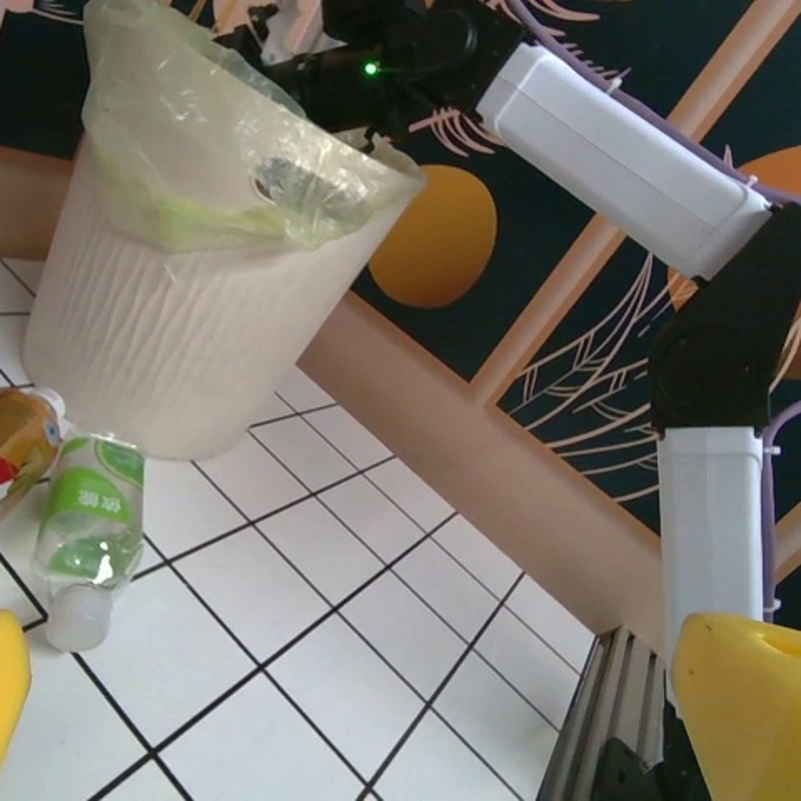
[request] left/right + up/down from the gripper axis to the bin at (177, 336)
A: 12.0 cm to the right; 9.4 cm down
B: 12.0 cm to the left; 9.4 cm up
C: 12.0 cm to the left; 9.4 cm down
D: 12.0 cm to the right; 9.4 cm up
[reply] C: 12.0 cm to the left; 9.4 cm down
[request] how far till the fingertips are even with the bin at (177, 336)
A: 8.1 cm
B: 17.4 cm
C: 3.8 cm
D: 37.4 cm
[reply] D: 37.4 cm
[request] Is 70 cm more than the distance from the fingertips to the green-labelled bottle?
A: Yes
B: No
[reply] A: Yes
